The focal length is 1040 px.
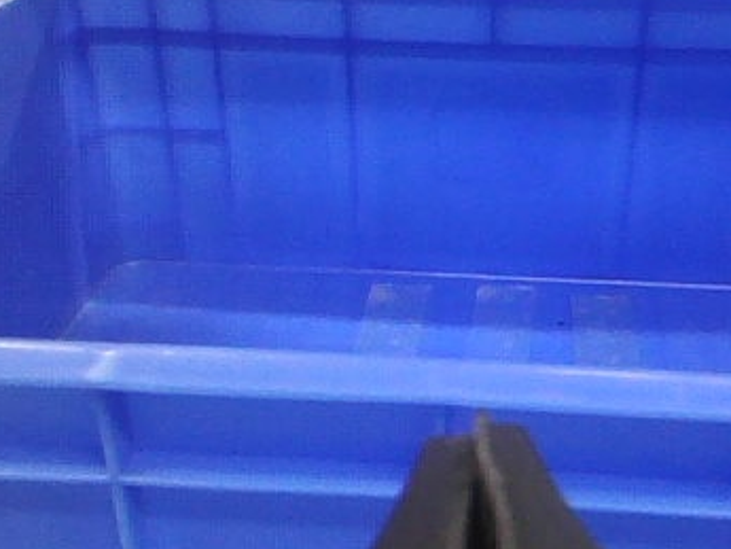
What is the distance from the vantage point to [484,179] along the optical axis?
20.43 inches

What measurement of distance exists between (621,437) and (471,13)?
1.019ft

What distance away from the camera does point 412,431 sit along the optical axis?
21.6 centimetres

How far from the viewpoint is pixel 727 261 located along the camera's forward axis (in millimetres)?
523

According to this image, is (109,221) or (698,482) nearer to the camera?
(698,482)

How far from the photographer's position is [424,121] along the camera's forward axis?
50.8 cm

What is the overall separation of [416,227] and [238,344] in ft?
0.354

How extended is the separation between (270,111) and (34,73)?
108 millimetres

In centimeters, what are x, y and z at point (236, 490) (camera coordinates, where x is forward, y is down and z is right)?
(22.7, 4.6, -2.7)

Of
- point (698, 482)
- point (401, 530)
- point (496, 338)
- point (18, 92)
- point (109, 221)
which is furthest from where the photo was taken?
point (109, 221)

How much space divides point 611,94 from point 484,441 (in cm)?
40.6

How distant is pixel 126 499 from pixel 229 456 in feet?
0.080

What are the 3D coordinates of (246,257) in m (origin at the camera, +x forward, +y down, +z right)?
(0.561, -0.009, -0.063)

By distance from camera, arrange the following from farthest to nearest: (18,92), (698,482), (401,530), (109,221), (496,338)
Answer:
(109,221)
(496,338)
(18,92)
(698,482)
(401,530)

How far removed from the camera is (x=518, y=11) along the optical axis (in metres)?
0.475

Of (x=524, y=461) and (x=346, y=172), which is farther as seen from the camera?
(x=346, y=172)

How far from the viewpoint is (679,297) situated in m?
0.526

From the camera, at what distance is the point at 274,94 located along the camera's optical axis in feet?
1.683

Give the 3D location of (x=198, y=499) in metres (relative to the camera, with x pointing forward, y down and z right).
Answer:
(0.233, 0.048, -0.036)

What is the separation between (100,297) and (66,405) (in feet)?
1.079

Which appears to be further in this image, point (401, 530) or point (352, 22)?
point (352, 22)

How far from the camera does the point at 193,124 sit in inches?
20.76

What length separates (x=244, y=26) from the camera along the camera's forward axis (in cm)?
49.8
